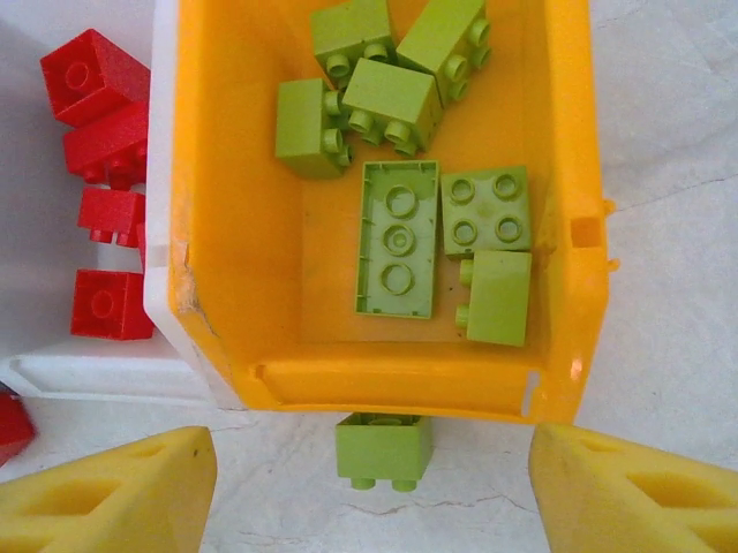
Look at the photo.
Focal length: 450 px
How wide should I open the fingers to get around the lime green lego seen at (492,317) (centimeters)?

1.9 cm.

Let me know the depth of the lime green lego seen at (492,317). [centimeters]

15.2 cm.

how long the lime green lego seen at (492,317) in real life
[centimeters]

3.1 cm.

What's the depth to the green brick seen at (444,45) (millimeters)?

165 mm.

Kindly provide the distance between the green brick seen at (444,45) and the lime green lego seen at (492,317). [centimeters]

10.0 cm.

